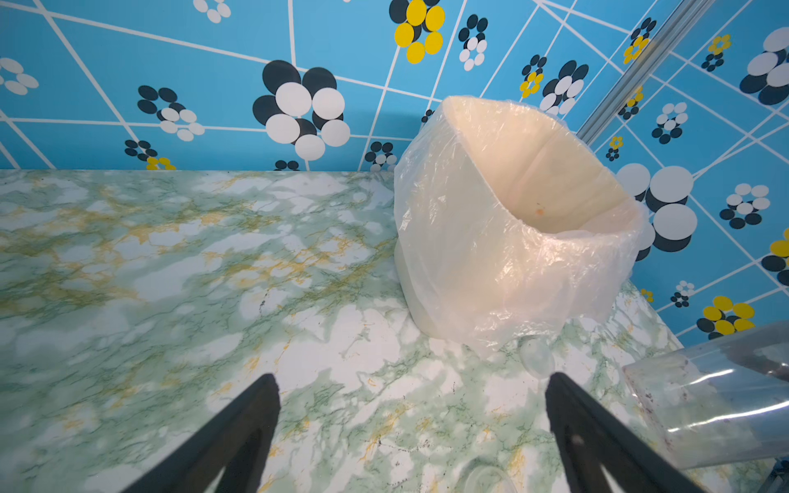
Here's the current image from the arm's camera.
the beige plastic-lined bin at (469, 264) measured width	25.1 centimetres
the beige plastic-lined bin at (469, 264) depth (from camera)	24.2 centimetres
